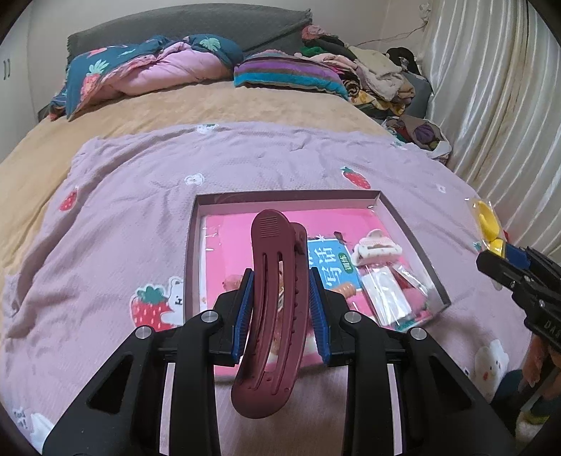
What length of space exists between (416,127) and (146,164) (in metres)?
1.66

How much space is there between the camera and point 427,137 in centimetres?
121.7

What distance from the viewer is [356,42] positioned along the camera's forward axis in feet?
4.88

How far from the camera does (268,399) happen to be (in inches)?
3.06

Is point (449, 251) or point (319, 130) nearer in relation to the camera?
point (449, 251)

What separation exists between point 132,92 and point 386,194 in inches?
44.92

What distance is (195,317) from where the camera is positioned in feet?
0.25

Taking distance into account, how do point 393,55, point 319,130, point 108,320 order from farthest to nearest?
point 393,55 > point 319,130 > point 108,320

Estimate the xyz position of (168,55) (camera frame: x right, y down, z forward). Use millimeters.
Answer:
(-576, -878, 756)

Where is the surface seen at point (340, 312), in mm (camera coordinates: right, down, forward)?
(24, 35, 84)

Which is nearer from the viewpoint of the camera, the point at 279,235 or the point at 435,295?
the point at 279,235

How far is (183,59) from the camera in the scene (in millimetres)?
777

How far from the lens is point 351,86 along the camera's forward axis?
1285mm

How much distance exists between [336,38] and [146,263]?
82.20 inches

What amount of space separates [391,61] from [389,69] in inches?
8.42

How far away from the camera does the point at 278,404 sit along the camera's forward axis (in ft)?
0.25

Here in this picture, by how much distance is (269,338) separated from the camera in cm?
9.8

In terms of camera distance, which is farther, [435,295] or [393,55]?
[393,55]

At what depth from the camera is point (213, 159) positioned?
39.4 cm

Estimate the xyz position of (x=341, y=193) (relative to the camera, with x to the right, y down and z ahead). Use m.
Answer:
(0.098, -0.054, 0.342)

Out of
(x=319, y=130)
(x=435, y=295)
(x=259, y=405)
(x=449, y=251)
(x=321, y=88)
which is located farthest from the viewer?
(x=321, y=88)

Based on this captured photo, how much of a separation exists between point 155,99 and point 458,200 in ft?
3.79

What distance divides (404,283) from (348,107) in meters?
0.89
